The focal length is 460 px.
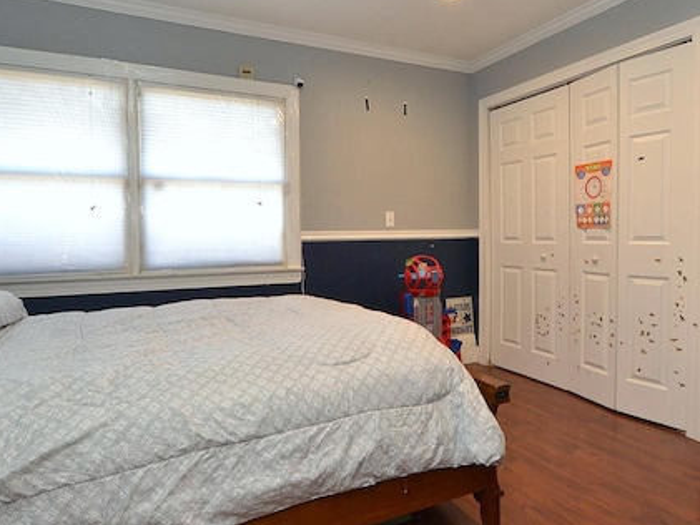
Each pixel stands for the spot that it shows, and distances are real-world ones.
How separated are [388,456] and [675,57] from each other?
256 cm

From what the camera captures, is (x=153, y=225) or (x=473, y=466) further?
(x=153, y=225)

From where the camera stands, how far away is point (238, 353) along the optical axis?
1.45 metres

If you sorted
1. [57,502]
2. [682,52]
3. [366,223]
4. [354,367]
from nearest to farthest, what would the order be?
1. [57,502]
2. [354,367]
3. [682,52]
4. [366,223]

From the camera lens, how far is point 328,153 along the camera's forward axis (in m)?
3.35

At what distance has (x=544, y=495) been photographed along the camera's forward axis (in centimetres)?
197

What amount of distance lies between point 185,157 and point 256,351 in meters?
1.92

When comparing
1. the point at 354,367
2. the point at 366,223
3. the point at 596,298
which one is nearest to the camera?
the point at 354,367

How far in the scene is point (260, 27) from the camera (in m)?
3.06

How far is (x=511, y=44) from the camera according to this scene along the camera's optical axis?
3381 mm

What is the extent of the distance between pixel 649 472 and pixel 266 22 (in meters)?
3.32

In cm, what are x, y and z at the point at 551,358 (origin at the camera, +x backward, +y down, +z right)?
(-332, 67, 143)

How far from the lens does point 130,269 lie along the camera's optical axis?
2851 millimetres

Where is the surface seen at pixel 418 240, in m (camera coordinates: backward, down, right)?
(-3.70, -0.19, 0.55)

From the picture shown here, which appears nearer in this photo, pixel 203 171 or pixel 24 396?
pixel 24 396

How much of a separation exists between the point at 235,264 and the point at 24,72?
1.61 m

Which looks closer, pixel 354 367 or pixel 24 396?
pixel 24 396

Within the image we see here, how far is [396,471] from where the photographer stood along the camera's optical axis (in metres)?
1.49

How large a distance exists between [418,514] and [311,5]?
2.79 metres

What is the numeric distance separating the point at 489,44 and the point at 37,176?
10.3 ft

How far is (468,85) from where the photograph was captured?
386 cm

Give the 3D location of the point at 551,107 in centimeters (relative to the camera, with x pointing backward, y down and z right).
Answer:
(-317, -109, 140)

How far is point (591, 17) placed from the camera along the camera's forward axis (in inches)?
112
